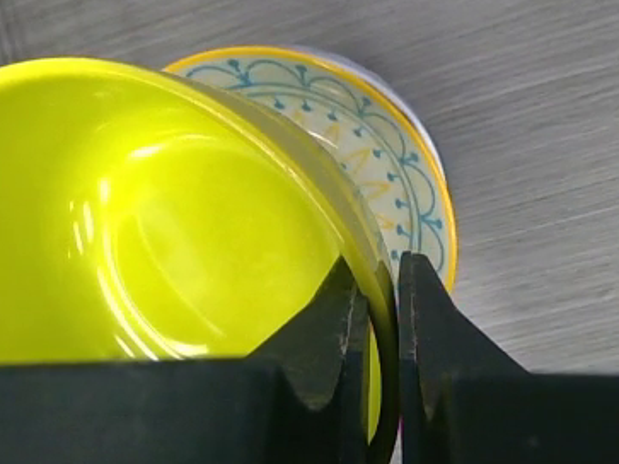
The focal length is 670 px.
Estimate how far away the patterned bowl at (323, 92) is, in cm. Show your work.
True span ≈ 8.6 cm
Edge pixels: (241, 46), (456, 238)
Span in the image = √((456 − 241)² + (238 − 46)²) = 288 px
Depth = focal length × true span / span in the image = 670 × 8.6 / 288 = 20.0 cm
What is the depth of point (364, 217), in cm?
13.1
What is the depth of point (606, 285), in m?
0.306
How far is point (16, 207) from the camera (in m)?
0.152
